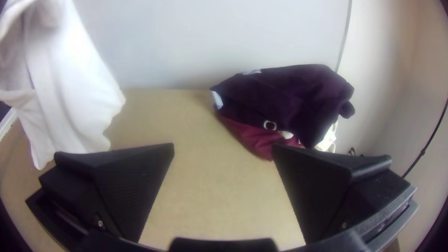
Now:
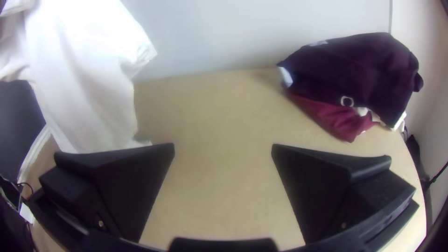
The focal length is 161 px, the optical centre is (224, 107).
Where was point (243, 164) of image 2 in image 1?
[170, 172]
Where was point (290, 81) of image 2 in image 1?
[220, 104]
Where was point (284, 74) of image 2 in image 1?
[215, 98]
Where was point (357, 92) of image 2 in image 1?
[278, 118]
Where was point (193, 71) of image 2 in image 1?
[141, 85]
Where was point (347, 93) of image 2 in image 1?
[270, 118]
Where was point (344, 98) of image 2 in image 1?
[267, 122]
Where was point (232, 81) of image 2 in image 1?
[172, 99]
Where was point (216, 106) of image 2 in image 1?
[154, 120]
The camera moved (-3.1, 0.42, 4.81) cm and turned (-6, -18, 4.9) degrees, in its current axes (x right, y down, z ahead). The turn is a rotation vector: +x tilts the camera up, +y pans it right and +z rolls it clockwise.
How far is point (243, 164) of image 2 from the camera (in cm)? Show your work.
Match in image 1: (170, 172)
Lens distortion: too large to triangulate
Depth ≈ 23.2 cm
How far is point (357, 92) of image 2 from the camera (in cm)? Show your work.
Match in image 1: (278, 118)
Lens distortion: too large to triangulate
Depth ≈ 19.5 cm
